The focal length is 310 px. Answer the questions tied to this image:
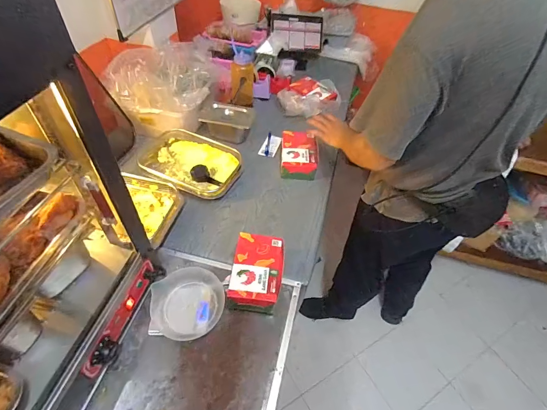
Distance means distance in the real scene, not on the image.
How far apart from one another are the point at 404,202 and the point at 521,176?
3.633ft

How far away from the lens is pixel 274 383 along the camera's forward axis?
0.654m

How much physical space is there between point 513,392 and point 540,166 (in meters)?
0.957

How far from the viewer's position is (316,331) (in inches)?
60.19

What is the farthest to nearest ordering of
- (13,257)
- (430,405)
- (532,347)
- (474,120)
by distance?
1. (532,347)
2. (430,405)
3. (474,120)
4. (13,257)

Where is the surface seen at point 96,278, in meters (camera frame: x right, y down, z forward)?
(-0.378, 0.157, 0.685)

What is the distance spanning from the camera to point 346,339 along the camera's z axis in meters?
1.505

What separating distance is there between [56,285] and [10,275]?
12.3 cm

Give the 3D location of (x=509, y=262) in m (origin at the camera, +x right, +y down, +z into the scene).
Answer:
(1.224, 0.299, 1.608)

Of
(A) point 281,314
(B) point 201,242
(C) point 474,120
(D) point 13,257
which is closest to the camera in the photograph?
(D) point 13,257

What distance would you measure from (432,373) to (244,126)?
1.368 m

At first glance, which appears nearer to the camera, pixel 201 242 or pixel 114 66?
pixel 201 242

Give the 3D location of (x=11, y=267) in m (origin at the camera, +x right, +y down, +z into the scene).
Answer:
(-0.400, 0.096, 0.493)

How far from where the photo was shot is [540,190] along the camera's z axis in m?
1.511

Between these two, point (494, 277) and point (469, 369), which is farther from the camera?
point (494, 277)

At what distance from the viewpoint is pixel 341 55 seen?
61.56 inches

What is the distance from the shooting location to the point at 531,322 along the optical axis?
1.565 m

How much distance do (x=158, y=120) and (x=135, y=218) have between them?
20.66 inches

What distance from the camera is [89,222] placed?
59.5 cm

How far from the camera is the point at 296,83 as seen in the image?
50.91 inches

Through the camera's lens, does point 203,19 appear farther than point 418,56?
Yes

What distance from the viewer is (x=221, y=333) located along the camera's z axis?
714 mm

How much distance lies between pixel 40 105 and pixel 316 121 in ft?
2.310
